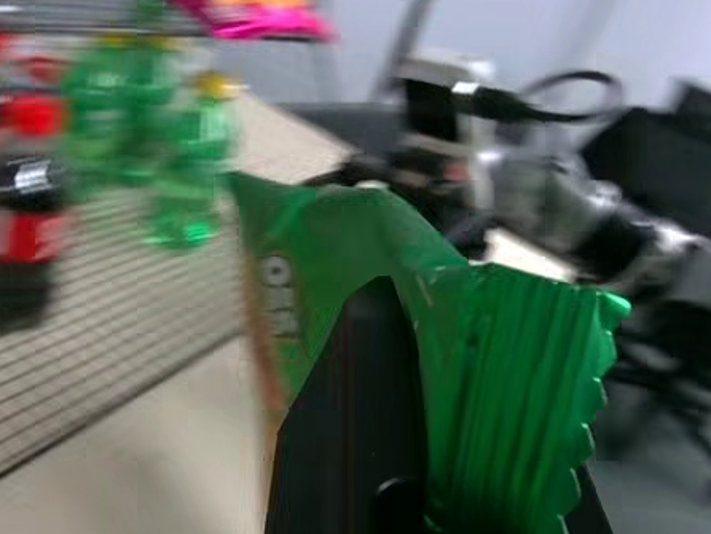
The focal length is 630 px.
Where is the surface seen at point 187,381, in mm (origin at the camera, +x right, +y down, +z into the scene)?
(-114, 78, 425)

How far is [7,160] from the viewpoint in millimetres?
347

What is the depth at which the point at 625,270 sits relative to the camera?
44.0 centimetres

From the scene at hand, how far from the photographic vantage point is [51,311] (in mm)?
429

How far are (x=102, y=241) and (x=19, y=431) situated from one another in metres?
0.205

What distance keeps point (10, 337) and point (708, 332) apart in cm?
46.6

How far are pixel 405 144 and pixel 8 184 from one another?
9.20 inches

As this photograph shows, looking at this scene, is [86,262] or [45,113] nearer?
[45,113]

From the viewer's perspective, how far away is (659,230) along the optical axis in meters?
0.438

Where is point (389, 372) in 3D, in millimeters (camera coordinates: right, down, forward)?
(4, 12, 70)

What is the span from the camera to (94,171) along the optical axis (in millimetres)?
546

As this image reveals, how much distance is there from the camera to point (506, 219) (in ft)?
1.419

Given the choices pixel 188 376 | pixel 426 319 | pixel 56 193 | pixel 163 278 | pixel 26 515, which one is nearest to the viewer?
pixel 426 319

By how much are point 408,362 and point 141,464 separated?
32.9cm

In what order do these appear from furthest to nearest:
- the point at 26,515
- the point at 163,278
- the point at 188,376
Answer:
the point at 163,278
the point at 188,376
the point at 26,515

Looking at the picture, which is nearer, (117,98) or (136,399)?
(136,399)

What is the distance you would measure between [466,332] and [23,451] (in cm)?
34.6

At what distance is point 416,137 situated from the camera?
1.248 feet

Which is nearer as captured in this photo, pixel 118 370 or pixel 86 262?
pixel 118 370

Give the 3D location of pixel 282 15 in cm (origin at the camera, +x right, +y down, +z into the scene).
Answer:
(-5.4, -18.7, 45.3)

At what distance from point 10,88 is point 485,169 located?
32.7cm

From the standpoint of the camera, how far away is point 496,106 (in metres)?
0.353

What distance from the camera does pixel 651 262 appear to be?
1.428 ft
